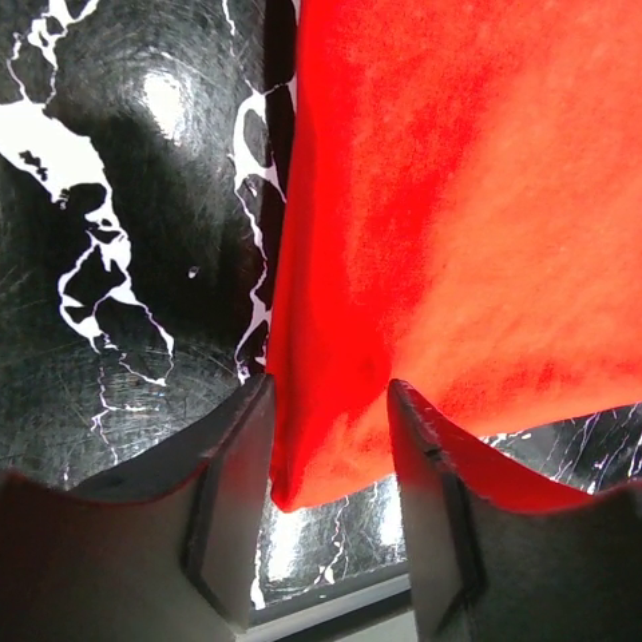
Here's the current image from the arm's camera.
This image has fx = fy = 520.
Query: my fingertips and the red cloth near [527, 190]: how far apart? In m, please.
Result: approx. 0.094 metres
